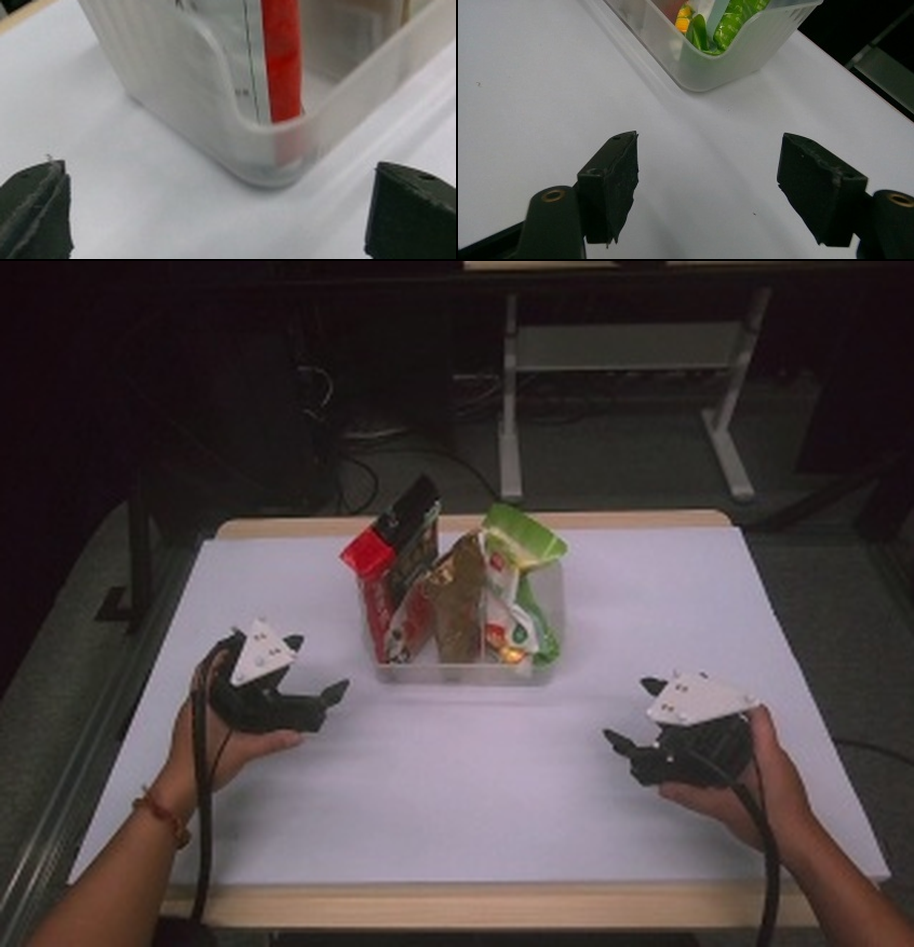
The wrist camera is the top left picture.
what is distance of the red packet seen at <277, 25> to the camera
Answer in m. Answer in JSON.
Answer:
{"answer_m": 0.136}
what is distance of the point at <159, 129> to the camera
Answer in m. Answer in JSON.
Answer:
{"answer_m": 0.235}
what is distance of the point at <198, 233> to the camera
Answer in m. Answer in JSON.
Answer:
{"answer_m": 0.189}
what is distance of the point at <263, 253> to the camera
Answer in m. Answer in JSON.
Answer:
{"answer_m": 0.180}
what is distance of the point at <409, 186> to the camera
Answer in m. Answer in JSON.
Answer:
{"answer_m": 0.089}
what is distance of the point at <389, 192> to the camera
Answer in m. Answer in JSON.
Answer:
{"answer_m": 0.094}
